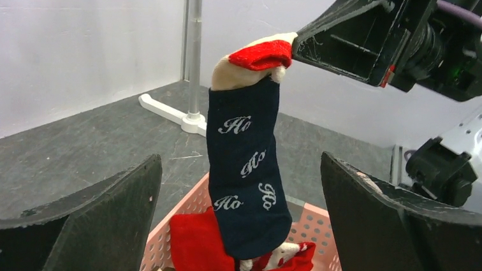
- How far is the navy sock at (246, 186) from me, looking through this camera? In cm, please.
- 26.9 cm
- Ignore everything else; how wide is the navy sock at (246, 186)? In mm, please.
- 71 mm
